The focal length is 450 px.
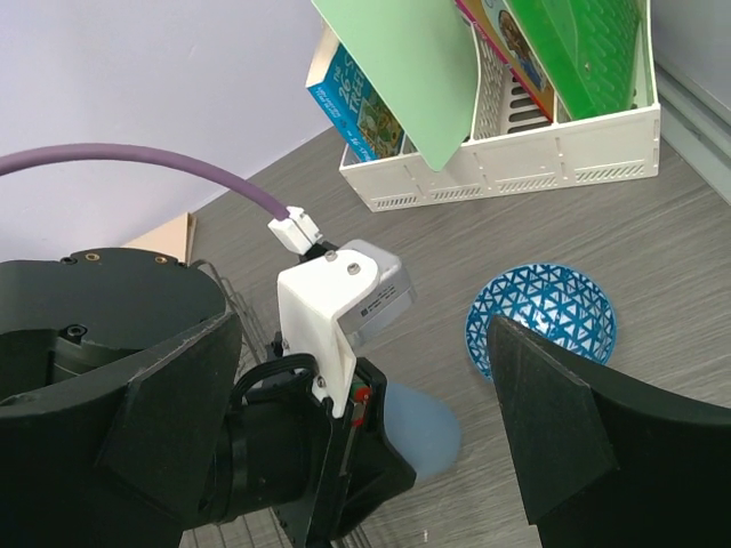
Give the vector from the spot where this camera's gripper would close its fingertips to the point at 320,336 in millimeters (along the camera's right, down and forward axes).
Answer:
(-17, 8, 38)

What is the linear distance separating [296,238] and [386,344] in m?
0.30

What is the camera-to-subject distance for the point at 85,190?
0.75 meters

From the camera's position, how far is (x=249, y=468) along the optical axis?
7.34 inches

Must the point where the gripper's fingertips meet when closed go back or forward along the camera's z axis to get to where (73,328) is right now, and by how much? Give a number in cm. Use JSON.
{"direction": "back", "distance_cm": 1.9}

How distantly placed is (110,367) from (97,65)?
670 mm

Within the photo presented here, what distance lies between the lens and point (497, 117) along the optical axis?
538 millimetres

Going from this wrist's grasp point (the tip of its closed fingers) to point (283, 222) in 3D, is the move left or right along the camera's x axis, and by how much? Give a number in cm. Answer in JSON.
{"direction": "left", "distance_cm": 3.6}

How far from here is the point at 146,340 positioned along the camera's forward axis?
138mm

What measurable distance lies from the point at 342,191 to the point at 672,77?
16.27 inches

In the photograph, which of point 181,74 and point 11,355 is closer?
point 11,355

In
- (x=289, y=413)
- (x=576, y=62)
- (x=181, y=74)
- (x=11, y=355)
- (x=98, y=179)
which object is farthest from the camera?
(x=98, y=179)

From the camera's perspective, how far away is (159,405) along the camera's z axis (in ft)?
0.32

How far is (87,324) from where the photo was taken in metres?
0.13

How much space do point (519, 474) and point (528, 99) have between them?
532 millimetres

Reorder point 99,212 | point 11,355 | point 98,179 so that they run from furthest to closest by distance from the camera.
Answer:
1. point 99,212
2. point 98,179
3. point 11,355

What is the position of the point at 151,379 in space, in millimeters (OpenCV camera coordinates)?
(-46, 22, 94)

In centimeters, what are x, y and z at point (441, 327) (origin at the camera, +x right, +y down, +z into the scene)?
(7.7, 5.6, 46.6)

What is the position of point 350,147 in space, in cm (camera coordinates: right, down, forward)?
(-2.1, -15.3, 54.6)

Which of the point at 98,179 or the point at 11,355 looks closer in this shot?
the point at 11,355

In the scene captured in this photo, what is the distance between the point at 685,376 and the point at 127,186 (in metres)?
0.81

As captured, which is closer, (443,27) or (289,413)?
(289,413)

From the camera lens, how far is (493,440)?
0.39m

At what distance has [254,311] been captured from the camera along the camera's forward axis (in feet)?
2.01

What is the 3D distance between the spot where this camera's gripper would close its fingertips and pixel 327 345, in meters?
0.04

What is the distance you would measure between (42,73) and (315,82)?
1.434 ft

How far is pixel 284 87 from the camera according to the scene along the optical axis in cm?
67.6
